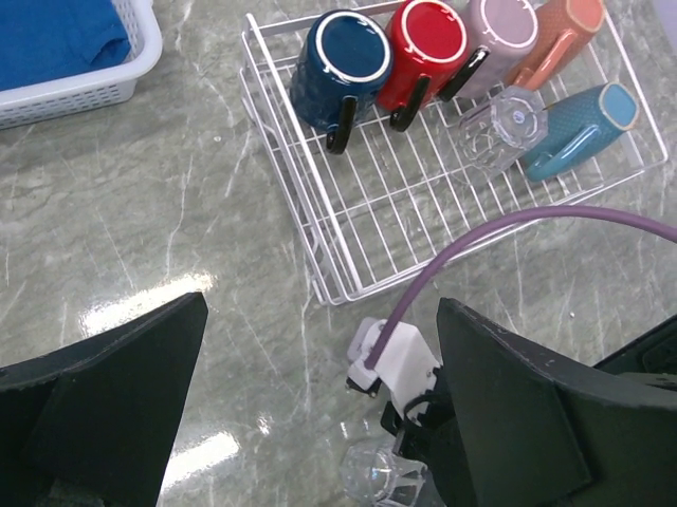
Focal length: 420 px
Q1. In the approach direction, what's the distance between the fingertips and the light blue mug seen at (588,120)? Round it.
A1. 31 cm.

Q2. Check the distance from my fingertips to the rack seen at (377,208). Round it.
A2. approx 36 cm

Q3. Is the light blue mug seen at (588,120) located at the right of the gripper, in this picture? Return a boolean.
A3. true

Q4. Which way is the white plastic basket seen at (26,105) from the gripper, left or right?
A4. For the white plastic basket seen at (26,105), it's left.

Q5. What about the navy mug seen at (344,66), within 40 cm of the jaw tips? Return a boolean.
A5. true

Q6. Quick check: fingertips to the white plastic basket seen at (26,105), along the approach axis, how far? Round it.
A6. The white plastic basket seen at (26,105) is 21 cm ahead.

